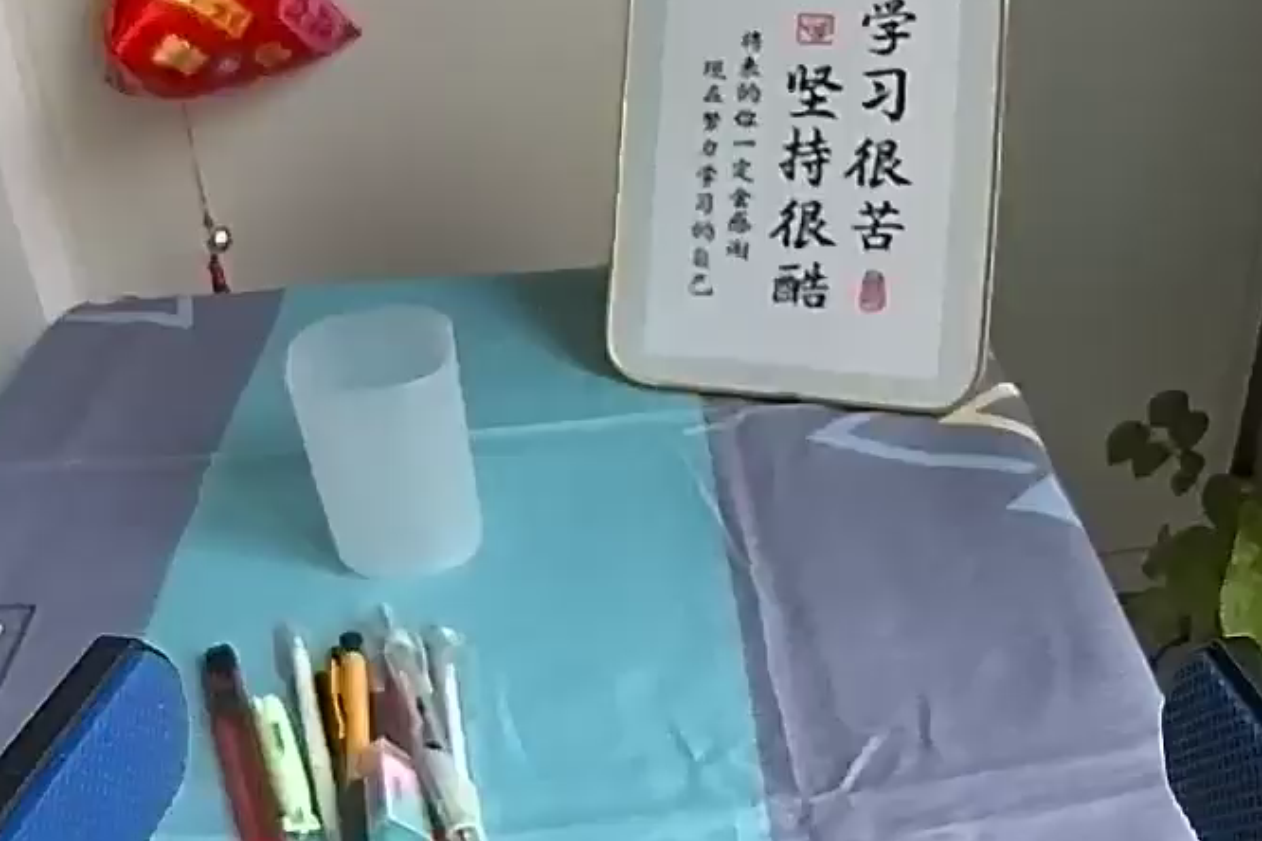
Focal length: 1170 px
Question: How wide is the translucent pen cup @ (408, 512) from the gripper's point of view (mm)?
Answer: ~66 millimeters

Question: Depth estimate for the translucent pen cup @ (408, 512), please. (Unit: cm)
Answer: ~46.8 centimeters

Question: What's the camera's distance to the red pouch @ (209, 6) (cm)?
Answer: ~73.2 centimeters

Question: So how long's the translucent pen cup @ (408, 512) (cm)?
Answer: ~11.5 centimeters

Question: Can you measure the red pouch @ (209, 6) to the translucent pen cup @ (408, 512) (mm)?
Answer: ~443 millimeters

